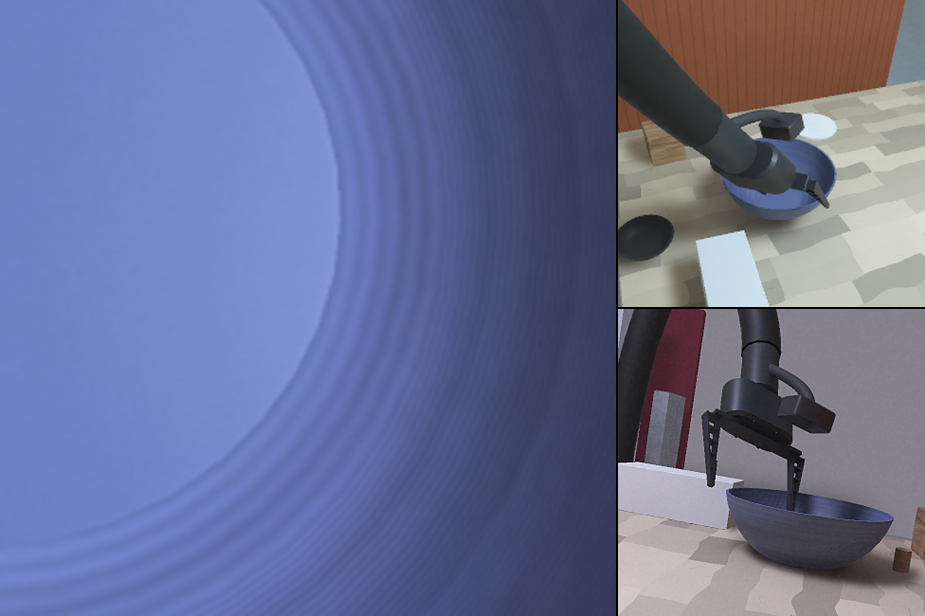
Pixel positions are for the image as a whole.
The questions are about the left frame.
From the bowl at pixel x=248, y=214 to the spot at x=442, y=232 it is 2 cm.
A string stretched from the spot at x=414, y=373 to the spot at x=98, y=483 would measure 4 cm.
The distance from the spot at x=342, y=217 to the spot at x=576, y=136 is 3 cm.
